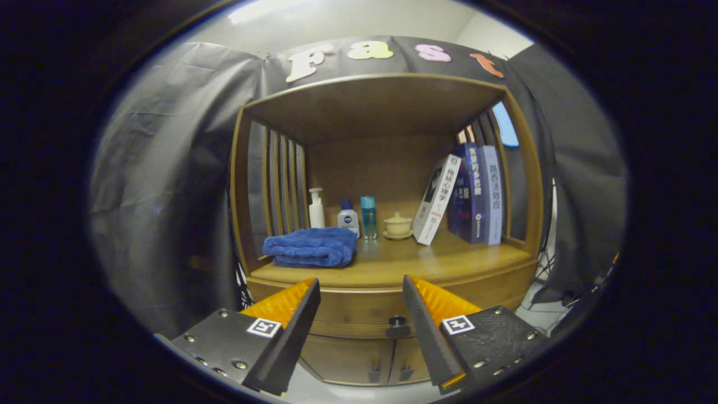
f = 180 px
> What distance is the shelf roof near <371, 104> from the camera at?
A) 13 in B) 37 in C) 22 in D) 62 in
A
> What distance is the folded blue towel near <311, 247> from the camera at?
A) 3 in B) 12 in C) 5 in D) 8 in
B
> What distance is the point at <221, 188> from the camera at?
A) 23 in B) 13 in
A
